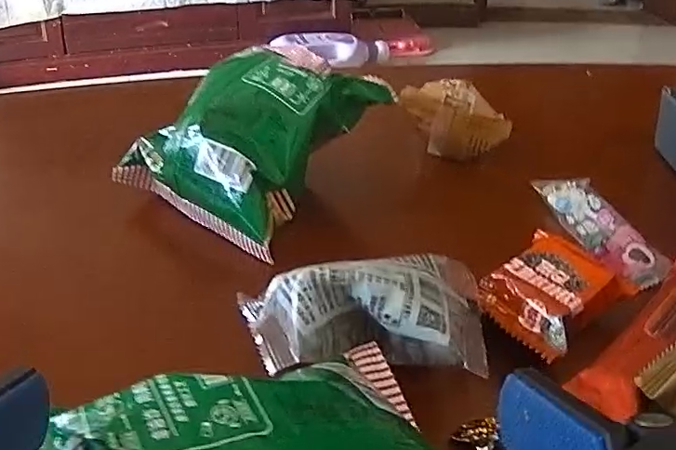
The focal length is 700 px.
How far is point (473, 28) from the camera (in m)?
2.355
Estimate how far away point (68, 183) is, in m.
0.414
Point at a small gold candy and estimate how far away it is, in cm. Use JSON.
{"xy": [478, 435], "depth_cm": 23.0}
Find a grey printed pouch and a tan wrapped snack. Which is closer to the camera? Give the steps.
Grey printed pouch: pixel (371, 310), depth ≈ 25.3 cm
Tan wrapped snack: pixel (459, 119), depth ≈ 40.4 cm
Depths: 25.3 < 40.4
Closer: grey printed pouch
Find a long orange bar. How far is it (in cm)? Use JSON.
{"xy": [650, 337], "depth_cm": 25.2}
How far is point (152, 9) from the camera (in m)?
1.880
